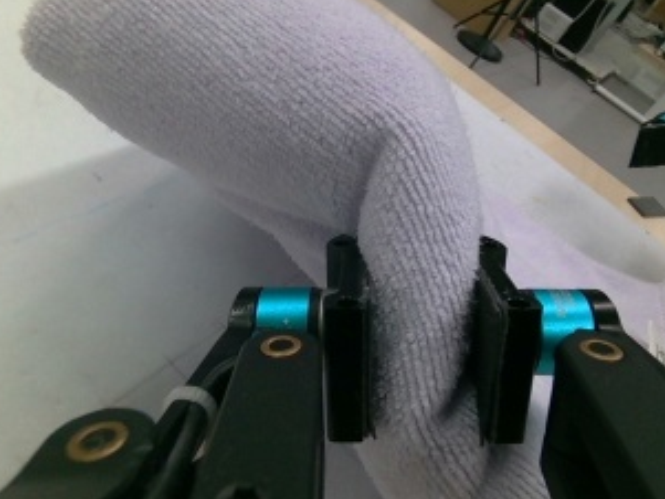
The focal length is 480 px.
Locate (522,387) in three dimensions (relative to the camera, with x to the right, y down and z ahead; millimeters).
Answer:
(31, 23, 77)

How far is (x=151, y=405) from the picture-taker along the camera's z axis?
0.430 feet

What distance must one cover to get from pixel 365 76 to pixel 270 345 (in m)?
0.053

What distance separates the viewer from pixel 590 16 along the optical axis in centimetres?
282.5

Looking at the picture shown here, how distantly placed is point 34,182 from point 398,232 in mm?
137

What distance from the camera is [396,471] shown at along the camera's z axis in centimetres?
8.4

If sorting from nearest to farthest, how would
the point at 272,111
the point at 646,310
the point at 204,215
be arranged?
1. the point at 272,111
2. the point at 204,215
3. the point at 646,310

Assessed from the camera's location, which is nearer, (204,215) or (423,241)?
(423,241)

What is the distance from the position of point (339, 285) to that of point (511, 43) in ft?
10.379

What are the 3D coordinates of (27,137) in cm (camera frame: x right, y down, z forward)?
(-10.7, -3.9, 17.6)

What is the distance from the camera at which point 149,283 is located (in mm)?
155

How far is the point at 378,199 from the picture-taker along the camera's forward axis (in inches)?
3.43

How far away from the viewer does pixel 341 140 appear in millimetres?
89

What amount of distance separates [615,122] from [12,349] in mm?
3059

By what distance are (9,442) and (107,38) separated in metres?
0.093

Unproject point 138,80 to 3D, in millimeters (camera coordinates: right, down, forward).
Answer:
(-37, -32, 94)

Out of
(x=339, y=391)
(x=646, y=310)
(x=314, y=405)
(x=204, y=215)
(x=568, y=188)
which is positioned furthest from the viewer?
(x=568, y=188)

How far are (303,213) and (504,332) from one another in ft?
0.157

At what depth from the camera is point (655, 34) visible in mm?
3604

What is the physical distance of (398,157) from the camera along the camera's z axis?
87 mm

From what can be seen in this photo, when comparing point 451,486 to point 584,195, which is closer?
point 451,486

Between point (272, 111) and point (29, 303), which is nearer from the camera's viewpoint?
point (272, 111)

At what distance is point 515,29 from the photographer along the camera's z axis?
281.4cm
